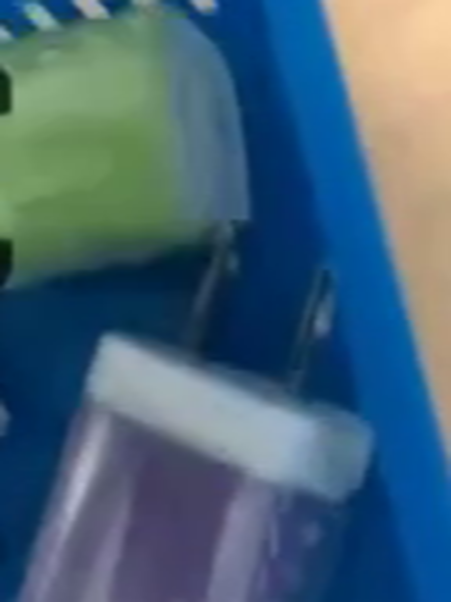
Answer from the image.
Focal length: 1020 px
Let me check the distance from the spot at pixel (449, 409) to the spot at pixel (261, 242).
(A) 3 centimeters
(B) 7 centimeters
A
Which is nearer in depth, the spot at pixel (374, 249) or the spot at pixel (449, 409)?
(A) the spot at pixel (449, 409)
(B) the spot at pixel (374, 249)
B
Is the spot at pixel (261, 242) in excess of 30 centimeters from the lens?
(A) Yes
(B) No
B
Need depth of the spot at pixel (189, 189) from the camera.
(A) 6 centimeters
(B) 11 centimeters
B
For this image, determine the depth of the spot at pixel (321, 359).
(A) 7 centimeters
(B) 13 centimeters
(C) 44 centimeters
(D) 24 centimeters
B
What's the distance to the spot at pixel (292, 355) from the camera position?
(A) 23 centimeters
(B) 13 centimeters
B
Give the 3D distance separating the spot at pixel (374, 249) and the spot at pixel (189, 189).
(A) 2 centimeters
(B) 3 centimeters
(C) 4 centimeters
C
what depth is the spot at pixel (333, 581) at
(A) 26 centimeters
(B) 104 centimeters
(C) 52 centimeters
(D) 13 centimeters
D
